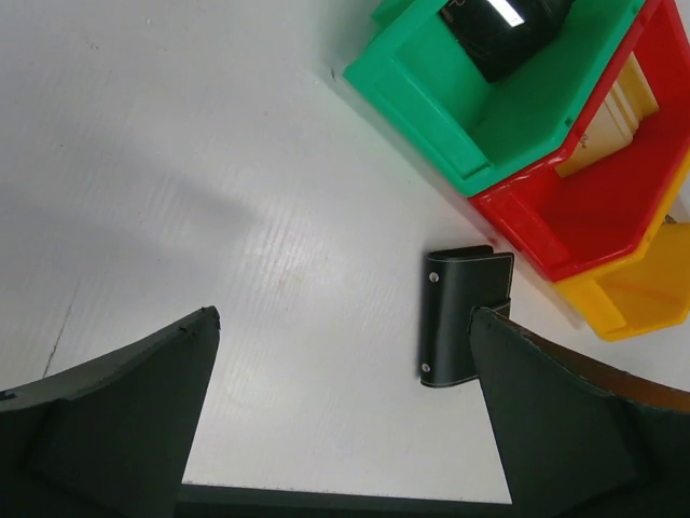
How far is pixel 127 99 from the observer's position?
21.0cm

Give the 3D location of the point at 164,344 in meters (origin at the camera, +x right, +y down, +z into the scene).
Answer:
(-0.046, 0.020, 0.106)

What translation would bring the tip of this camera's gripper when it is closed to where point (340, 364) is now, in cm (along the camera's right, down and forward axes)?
(-0.3, 5.2, 15.0)

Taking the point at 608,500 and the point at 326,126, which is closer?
the point at 608,500

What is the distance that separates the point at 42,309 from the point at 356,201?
0.186m

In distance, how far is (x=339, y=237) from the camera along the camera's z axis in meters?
0.280

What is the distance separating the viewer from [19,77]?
0.621 feet

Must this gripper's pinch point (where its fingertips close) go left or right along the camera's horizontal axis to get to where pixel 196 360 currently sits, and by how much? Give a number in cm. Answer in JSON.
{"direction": "left", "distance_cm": 4.4}

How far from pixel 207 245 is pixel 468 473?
318 mm

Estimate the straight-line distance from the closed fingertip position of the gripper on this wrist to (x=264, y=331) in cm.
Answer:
13.1

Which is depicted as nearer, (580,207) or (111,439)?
(111,439)

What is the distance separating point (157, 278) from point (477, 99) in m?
0.251

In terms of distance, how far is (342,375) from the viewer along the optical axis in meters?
0.302

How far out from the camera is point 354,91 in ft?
0.871

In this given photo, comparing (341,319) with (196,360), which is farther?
(341,319)

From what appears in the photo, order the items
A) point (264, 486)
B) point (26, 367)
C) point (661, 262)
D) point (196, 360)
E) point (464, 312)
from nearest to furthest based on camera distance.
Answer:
point (196, 360) < point (26, 367) < point (264, 486) < point (464, 312) < point (661, 262)

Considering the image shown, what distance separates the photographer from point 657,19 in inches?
11.14

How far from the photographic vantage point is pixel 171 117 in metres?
0.221

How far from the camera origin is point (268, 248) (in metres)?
0.259

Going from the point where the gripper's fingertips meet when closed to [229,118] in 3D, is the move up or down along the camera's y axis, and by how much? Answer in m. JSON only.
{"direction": "up", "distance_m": 0.099}

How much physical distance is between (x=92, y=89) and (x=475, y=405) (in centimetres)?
36.3

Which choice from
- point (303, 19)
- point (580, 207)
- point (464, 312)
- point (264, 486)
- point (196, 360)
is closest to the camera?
point (196, 360)

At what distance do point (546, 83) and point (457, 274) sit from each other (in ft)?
0.460

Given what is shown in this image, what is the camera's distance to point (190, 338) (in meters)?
0.122

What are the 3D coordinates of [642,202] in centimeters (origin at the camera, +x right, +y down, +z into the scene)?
(22.3, -4.8, 31.6)

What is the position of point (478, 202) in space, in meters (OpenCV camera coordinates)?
(0.090, -0.044, 0.291)

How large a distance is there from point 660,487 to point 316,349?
0.781ft
